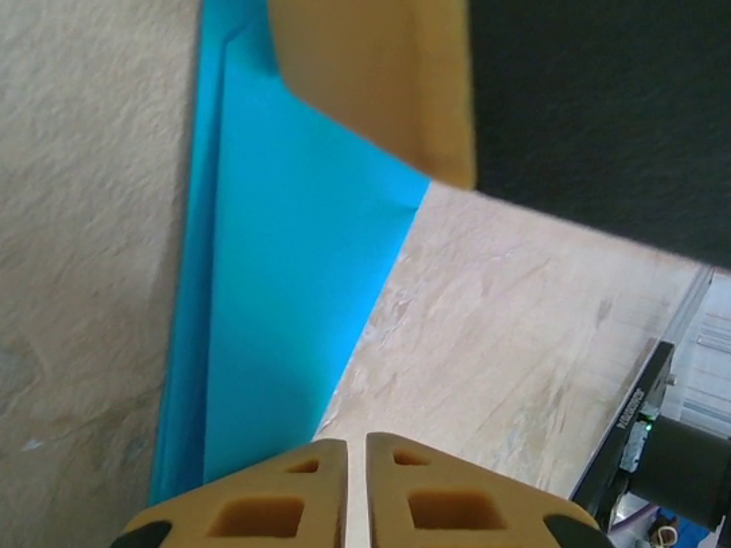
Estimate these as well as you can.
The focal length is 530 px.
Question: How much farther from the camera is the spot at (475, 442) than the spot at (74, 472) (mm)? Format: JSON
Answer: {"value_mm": 113}

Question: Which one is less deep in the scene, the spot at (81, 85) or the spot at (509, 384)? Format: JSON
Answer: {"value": "spot at (81, 85)"}

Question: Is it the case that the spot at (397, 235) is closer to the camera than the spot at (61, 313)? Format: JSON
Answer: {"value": false}

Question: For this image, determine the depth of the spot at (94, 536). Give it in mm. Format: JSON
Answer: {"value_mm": 78}

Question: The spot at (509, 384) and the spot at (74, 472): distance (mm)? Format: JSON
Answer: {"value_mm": 158}

